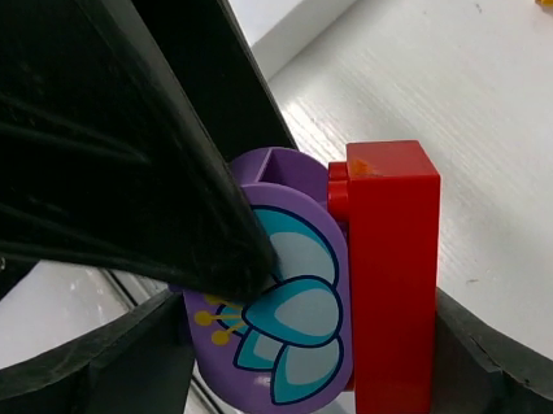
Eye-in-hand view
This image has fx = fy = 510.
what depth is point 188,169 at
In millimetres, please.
95

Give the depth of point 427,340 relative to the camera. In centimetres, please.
11.7

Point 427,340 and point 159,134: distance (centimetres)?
7.6

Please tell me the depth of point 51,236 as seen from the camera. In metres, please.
0.099

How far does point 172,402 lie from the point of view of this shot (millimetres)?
122

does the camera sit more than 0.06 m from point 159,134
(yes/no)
Yes

